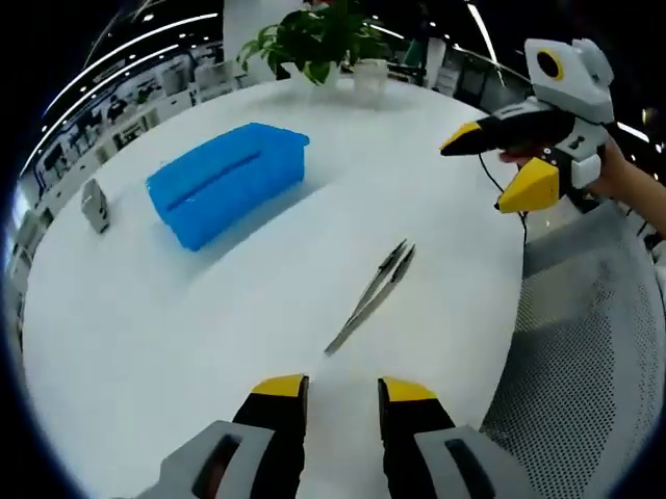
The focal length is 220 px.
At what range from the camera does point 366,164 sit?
26.8 centimetres

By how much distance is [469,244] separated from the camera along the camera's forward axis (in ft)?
0.680

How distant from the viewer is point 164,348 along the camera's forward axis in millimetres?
119

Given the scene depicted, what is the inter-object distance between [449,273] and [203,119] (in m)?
0.679

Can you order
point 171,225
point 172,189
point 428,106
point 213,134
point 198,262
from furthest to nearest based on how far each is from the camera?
point 428,106
point 213,134
point 172,189
point 198,262
point 171,225

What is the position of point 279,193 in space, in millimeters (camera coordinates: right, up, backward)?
(-72, 83, -220)

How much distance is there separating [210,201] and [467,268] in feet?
0.788

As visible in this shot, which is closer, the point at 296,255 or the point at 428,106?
the point at 296,255

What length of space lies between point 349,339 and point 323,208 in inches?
5.13

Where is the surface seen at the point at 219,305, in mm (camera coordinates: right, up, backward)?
(-97, -27, -147)

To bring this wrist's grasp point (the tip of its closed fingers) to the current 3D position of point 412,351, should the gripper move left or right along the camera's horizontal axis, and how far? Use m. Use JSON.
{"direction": "right", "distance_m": 0.044}

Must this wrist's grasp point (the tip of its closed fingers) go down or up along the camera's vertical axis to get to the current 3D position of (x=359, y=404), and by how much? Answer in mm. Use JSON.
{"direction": "down", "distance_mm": 27}

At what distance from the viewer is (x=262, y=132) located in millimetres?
229

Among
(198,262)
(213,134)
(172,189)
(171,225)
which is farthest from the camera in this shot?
(213,134)

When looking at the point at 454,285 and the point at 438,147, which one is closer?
the point at 454,285

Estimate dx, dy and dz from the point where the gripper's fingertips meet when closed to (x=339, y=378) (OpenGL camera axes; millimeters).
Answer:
(-7, -12, -14)

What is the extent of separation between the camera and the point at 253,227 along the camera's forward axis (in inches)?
7.55

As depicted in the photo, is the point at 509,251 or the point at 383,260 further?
the point at 509,251

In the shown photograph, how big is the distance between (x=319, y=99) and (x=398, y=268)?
574 millimetres

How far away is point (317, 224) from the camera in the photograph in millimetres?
200

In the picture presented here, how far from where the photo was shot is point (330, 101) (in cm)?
46.1

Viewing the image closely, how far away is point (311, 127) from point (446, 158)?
0.249 metres

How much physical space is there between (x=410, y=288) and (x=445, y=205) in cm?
13.5

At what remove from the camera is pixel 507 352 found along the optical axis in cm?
14.5

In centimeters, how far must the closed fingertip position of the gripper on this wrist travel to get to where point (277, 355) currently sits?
5.2

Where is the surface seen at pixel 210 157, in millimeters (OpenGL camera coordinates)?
(-169, 142, -210)

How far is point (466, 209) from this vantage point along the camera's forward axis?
0.242 m
